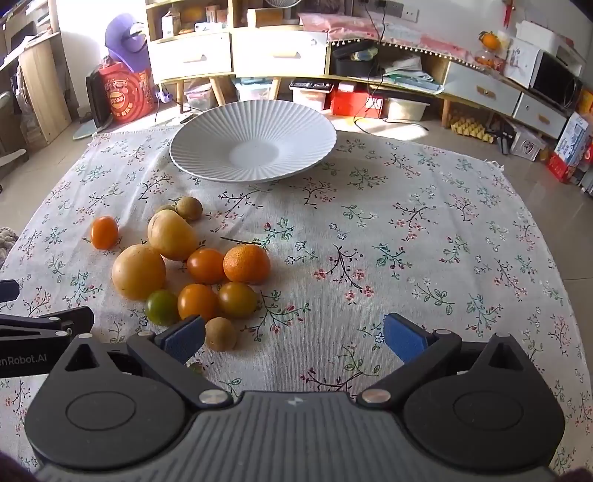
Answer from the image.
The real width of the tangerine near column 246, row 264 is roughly 1.5 in.
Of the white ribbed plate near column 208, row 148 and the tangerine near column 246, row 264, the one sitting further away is the white ribbed plate.
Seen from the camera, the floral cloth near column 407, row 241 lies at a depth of 10.6 in.
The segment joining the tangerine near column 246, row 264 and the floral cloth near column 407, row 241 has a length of 6.5 in.
